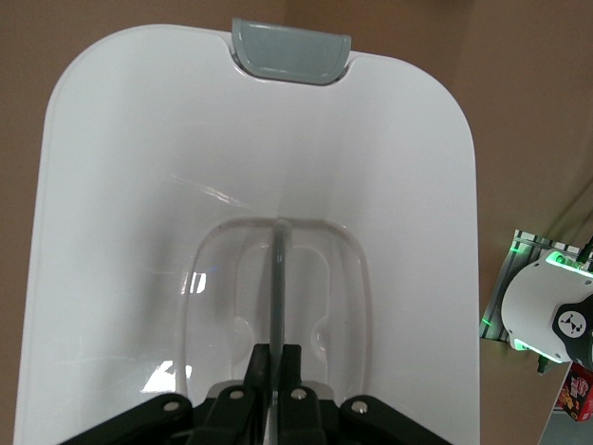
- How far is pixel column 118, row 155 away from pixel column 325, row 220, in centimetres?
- 10.8cm
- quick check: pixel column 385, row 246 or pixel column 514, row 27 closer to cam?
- Pixel column 385, row 246
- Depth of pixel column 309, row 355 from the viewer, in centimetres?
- 19.9cm
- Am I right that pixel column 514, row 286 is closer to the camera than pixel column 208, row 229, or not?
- No
